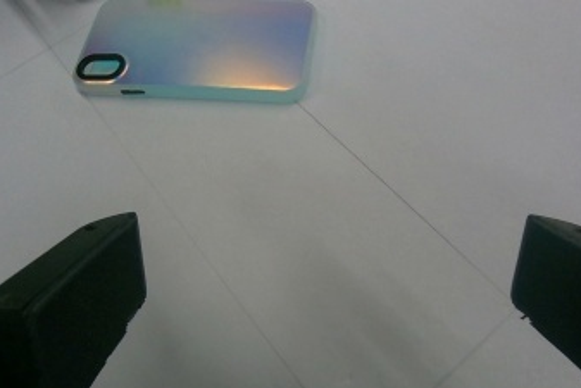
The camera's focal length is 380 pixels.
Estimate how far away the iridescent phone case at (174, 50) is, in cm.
24.0
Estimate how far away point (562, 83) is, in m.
0.20
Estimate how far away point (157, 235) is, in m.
0.19
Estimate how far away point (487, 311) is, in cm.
15.9
